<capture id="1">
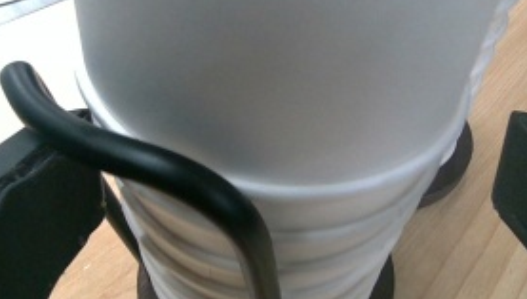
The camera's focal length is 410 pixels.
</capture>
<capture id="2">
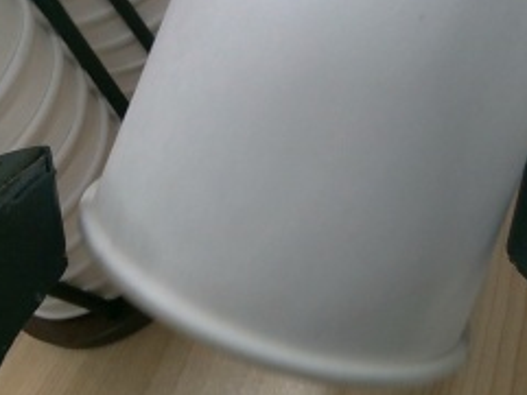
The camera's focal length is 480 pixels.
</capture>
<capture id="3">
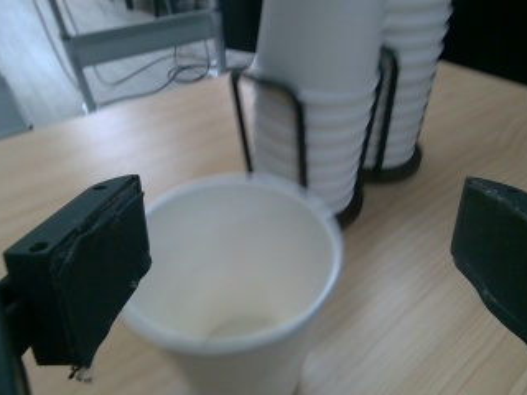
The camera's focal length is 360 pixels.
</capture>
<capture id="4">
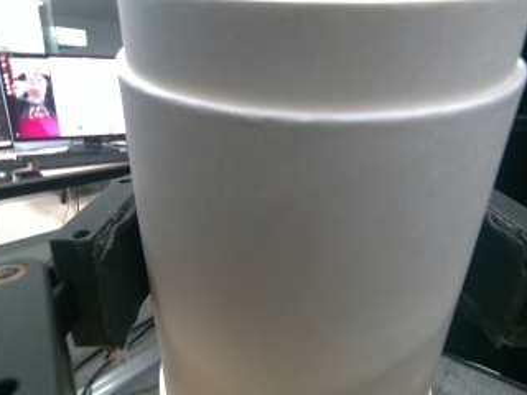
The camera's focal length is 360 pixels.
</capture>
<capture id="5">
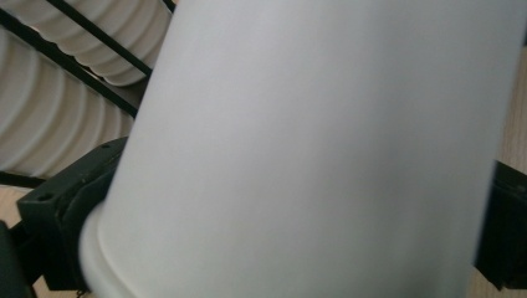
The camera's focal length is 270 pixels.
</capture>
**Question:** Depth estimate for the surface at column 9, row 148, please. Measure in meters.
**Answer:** ~0.138 m.

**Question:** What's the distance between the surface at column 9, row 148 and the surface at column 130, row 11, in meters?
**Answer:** ~0.117 m.

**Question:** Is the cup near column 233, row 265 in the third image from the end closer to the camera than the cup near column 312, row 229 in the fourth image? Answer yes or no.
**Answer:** No.

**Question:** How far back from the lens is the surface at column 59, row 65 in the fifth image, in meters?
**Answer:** ~0.160 m.

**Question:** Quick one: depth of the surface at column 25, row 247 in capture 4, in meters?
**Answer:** ~1.604 m.

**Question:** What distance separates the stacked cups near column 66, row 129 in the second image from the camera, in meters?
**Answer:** ~0.148 m.

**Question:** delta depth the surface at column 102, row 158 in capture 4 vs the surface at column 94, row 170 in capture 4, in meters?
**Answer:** ~0.400 m.

